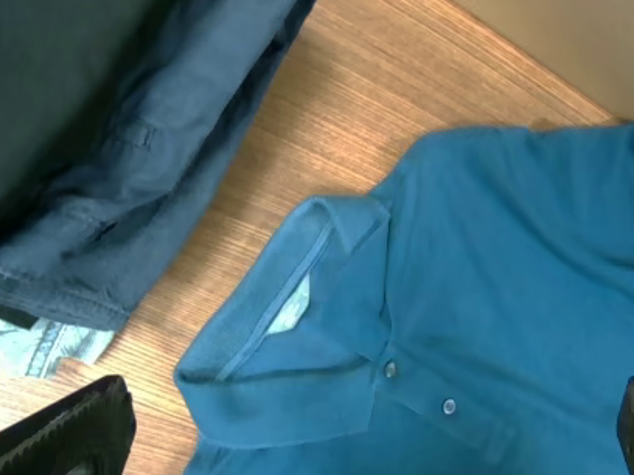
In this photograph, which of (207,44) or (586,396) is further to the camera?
(586,396)

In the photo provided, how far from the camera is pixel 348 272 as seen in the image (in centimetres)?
37.4

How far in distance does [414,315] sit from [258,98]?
0.201m

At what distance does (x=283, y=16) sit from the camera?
26.2cm

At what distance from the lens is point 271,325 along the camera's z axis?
36.2 centimetres

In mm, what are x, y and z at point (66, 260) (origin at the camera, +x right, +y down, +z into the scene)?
(-121, 11, 262)

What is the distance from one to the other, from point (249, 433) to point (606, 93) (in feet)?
1.340

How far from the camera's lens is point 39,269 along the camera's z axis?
250 millimetres

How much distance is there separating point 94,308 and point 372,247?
185 mm

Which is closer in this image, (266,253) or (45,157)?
(45,157)

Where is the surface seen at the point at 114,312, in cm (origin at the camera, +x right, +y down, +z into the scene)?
(-11.0, 4.1, 29.4)

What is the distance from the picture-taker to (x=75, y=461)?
0.278 ft

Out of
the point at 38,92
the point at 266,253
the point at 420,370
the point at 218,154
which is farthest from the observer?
the point at 420,370

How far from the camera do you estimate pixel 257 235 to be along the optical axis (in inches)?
14.59

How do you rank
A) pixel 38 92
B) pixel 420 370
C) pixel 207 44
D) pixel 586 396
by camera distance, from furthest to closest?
pixel 586 396, pixel 420 370, pixel 207 44, pixel 38 92

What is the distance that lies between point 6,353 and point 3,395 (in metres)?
0.046

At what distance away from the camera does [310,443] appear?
1.214ft

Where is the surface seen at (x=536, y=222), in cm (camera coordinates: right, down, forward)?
(19.0, -1.2, 41.5)

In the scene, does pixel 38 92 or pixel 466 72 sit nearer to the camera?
pixel 38 92

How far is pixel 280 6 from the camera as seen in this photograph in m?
0.262

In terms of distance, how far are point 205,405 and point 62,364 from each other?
0.093m

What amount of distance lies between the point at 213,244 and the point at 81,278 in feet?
0.320

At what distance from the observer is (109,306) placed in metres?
0.292
